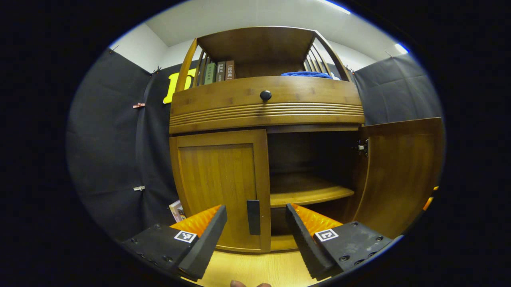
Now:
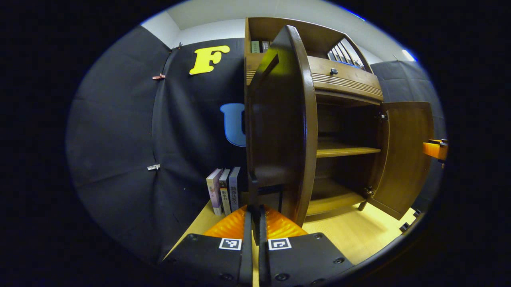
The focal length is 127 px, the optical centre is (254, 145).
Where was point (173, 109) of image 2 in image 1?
[151, 137]
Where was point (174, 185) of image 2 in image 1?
[158, 204]
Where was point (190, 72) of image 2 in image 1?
[163, 101]
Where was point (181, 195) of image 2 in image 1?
[165, 213]
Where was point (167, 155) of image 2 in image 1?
[149, 179]
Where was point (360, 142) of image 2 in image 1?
[335, 176]
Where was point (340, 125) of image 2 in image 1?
[316, 152]
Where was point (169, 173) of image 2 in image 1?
[153, 195]
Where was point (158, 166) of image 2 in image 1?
[142, 188]
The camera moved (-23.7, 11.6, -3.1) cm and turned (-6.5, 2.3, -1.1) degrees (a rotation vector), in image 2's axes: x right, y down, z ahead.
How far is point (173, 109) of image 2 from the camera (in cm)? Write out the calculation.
Match in image 1: (151, 137)
Lens distortion: too large to triangulate
Depth by eye ≈ 70.9 cm
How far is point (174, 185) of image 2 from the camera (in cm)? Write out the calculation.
Match in image 1: (158, 204)
Lens distortion: too large to triangulate
Depth by eye ≈ 77.8 cm
